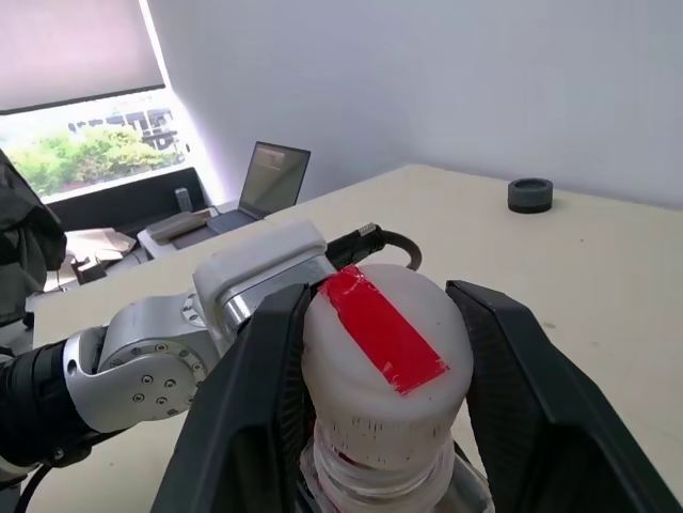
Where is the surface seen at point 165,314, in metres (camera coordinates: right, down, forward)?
(-0.095, 0.032, 0.234)

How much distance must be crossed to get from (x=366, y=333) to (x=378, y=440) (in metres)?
0.020

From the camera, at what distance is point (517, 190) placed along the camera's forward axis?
645mm

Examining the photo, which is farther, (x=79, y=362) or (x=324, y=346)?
(x=79, y=362)

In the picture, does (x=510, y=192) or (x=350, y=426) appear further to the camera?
(x=510, y=192)

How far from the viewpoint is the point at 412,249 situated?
0.637ft

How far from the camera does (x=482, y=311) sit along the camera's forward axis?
0.257ft

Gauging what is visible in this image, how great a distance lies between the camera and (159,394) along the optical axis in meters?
0.233

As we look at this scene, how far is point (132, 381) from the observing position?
0.733ft

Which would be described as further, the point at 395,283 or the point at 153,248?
the point at 153,248

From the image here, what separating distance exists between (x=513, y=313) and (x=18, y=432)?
257 mm

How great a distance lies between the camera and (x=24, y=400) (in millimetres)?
217

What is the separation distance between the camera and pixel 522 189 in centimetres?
64.1

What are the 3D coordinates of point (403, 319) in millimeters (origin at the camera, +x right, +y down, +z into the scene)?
(13, 12, 83)

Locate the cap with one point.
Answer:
(383, 341)

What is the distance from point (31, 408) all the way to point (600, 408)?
25.8 centimetres

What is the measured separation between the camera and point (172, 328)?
226 millimetres

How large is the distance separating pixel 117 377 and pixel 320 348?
0.603 ft
